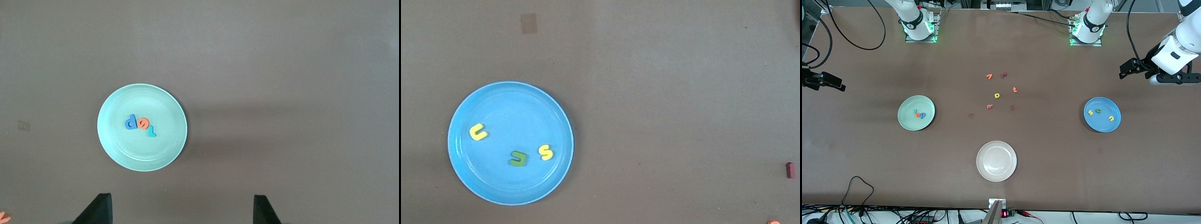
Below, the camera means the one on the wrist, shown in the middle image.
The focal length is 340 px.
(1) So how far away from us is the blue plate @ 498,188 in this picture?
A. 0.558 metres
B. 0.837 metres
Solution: A.
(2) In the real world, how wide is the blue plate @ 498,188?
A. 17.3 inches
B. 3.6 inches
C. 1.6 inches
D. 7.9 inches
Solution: D.
